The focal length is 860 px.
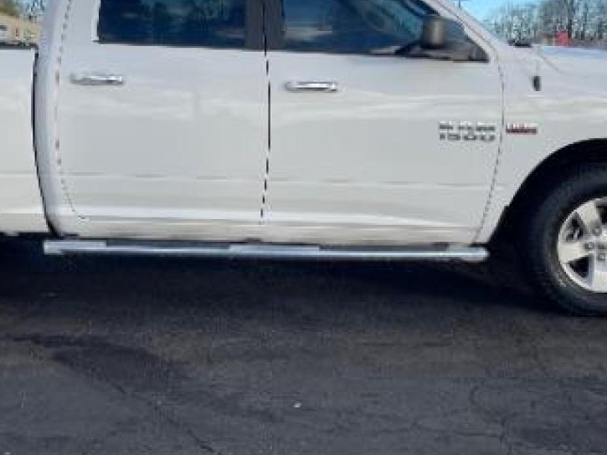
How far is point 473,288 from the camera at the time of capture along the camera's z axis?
235 inches

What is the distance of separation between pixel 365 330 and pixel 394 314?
0.38 meters

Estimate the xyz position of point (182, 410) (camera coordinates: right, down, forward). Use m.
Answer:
(-0.54, 0.81, 3.84)

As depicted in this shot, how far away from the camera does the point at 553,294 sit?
5.25m

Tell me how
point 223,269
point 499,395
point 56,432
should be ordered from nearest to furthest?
1. point 56,432
2. point 499,395
3. point 223,269

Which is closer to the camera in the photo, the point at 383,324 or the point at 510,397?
the point at 510,397

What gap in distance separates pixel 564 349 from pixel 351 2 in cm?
225

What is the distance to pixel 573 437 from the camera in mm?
3815

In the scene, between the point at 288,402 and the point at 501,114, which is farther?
the point at 501,114

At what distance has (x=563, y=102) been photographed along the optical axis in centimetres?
498

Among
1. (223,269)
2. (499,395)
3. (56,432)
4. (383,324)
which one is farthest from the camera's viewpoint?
(223,269)

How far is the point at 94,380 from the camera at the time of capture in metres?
4.11

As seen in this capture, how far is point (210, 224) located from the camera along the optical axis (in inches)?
194

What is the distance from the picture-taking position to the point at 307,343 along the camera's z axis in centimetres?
475

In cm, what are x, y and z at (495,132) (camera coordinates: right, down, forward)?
(107, -54, 497)

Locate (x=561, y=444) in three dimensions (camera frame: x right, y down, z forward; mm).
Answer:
(1048, 887, 3740)

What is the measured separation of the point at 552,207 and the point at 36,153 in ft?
9.69

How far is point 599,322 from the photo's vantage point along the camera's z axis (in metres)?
5.34

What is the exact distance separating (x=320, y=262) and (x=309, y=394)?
2.34 metres

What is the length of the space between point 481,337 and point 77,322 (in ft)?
7.52

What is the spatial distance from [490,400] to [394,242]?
1261mm

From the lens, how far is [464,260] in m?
5.31

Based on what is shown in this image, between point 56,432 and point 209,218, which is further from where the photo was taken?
point 209,218
